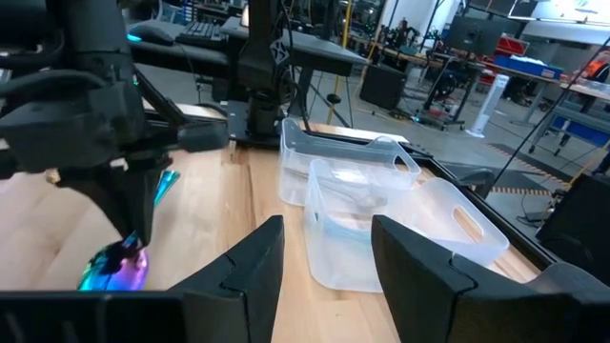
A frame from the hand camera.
> How much farther forward along the tool axis is the rainbow spoon at column 117, row 267 than the fingertips? In m, please. Leave out the unit.
0.101
> Looking at the image, how far left or right of the fingertips is the rainbow spoon at column 117, row 267? In m, please.
left: 0.155
